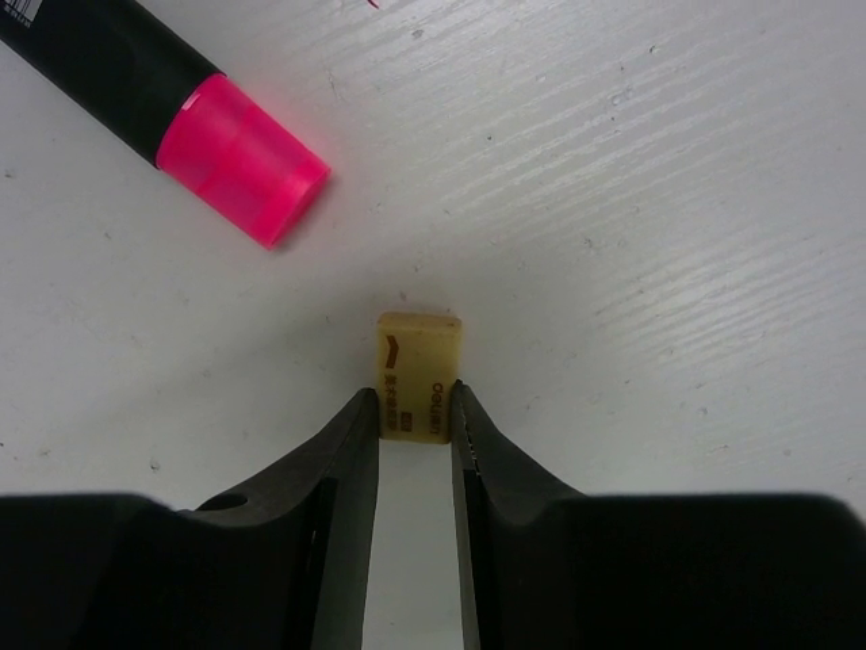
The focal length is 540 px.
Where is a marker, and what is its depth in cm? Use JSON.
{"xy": [106, 53], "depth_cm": 11.4}
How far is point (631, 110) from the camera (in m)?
0.13
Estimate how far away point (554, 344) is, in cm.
15.0
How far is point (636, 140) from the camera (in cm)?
13.2
